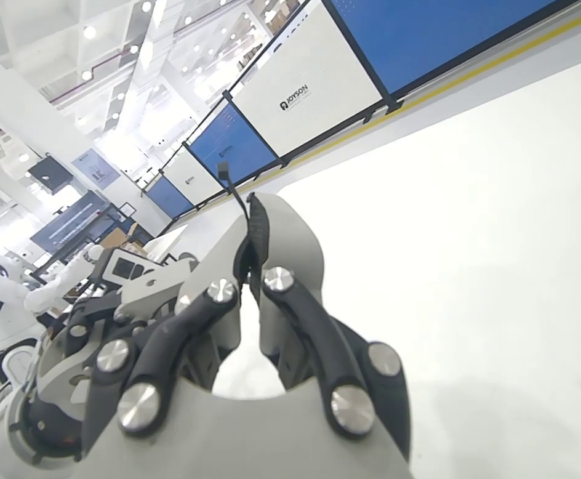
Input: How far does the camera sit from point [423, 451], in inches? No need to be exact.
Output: around 8 in
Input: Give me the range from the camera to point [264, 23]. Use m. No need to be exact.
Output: around 5.22 m
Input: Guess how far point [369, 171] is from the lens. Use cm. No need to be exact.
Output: around 49 cm
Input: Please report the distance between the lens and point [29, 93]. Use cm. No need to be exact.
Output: around 278 cm
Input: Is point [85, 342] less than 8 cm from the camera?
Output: nope
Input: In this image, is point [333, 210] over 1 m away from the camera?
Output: nope
